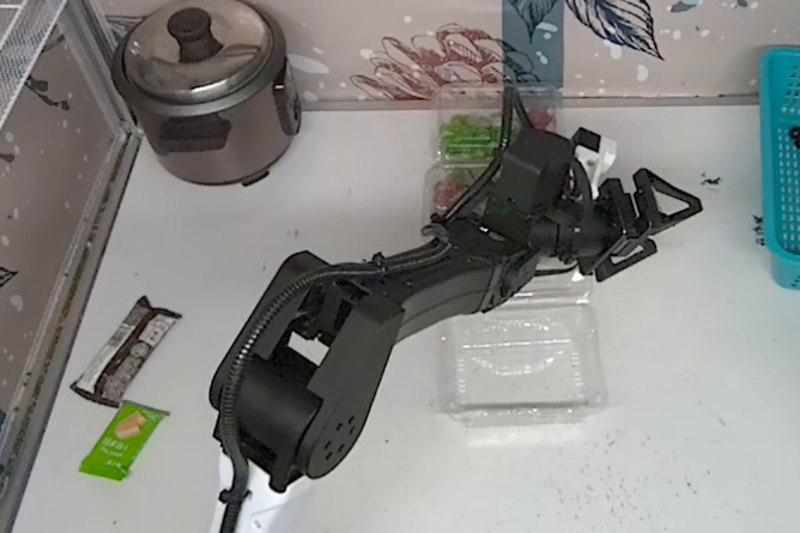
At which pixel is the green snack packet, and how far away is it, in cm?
(113, 453), 90.6 cm
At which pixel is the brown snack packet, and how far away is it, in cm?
(123, 355), 97.2 cm
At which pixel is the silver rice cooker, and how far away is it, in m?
(211, 85), 1.014 m
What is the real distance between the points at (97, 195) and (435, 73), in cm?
50.0
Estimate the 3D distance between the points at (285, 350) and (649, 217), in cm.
38.4
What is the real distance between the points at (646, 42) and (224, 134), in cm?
58.2
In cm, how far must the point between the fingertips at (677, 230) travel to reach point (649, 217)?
10.7
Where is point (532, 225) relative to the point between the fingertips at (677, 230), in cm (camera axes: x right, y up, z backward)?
-15.9, 1.2, 12.4
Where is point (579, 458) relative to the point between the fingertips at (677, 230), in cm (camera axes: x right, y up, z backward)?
-10.6, -23.8, 1.5
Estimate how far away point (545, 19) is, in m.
1.19
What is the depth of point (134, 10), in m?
1.15
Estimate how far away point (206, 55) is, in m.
1.03
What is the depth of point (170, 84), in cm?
106.1
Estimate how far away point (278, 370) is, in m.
0.58
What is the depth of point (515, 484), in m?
0.90
